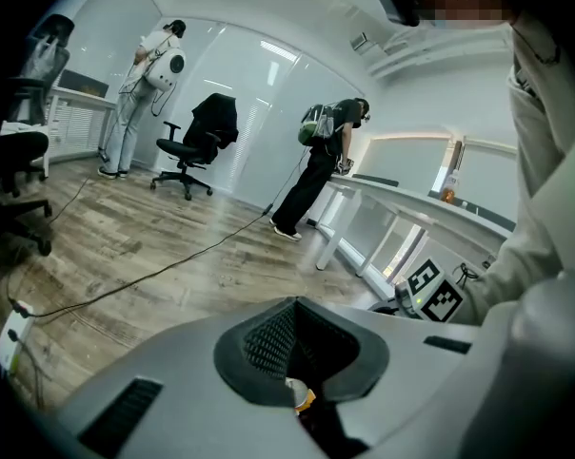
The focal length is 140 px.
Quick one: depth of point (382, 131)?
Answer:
1.585 metres
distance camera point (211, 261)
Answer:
0.723 metres
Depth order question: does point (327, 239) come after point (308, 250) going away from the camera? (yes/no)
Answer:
Yes
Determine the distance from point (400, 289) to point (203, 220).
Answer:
1.233 metres
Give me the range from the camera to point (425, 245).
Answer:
1.021 metres
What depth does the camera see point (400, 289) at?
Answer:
0.190 metres
